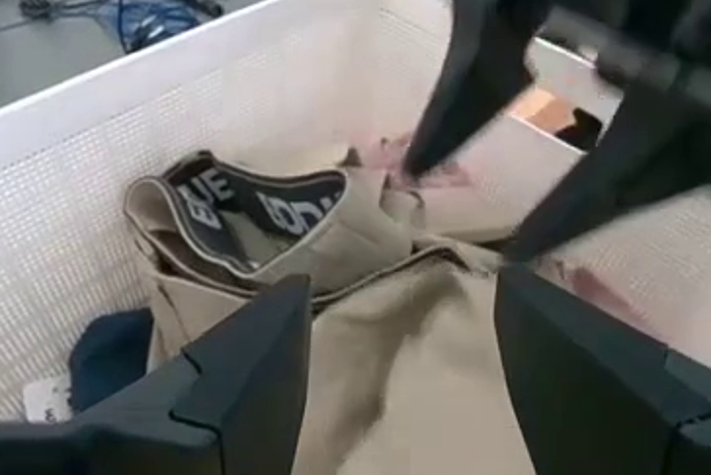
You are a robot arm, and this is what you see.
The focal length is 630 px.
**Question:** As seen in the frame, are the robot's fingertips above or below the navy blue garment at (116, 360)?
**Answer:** above

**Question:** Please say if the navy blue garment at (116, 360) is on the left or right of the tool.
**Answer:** left

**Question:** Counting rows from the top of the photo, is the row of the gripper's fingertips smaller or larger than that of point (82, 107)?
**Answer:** larger

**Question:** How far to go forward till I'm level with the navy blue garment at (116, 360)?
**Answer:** 208 millimetres

